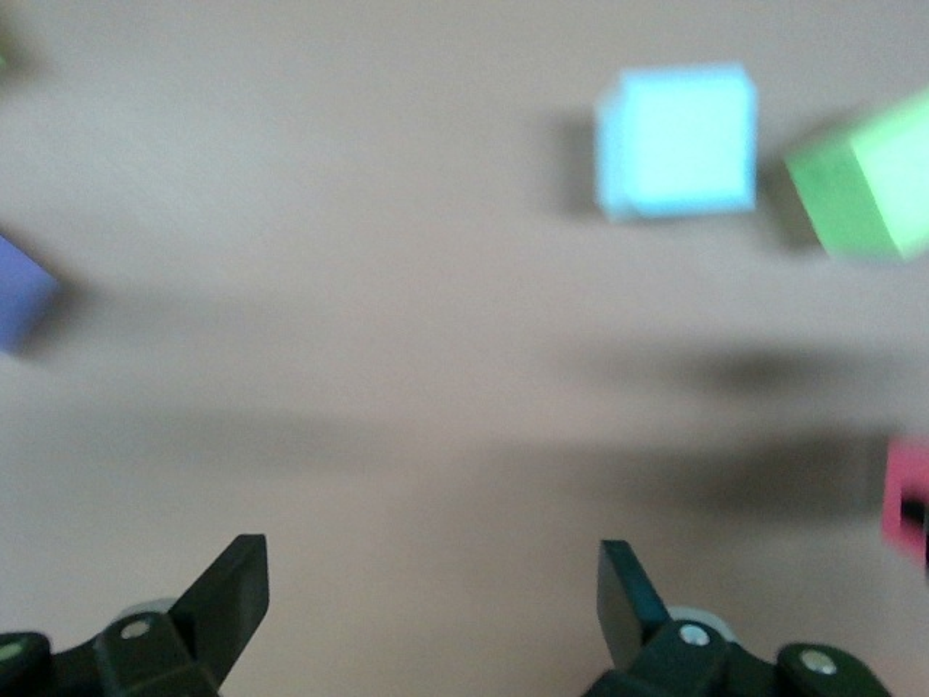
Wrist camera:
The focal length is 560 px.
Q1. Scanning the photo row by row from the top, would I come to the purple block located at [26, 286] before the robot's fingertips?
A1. yes

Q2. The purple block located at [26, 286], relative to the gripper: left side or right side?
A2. left

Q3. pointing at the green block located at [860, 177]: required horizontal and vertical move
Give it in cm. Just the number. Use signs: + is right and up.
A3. 20.1, 13.9

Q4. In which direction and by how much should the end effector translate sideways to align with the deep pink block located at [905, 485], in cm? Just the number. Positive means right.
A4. 27.1

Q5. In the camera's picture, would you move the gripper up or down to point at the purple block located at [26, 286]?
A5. up

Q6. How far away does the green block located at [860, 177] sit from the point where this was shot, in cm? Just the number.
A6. 27.2

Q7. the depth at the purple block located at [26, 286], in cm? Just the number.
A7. 33.5

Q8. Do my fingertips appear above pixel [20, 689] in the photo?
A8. yes

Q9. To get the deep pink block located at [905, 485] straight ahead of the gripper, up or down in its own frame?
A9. down

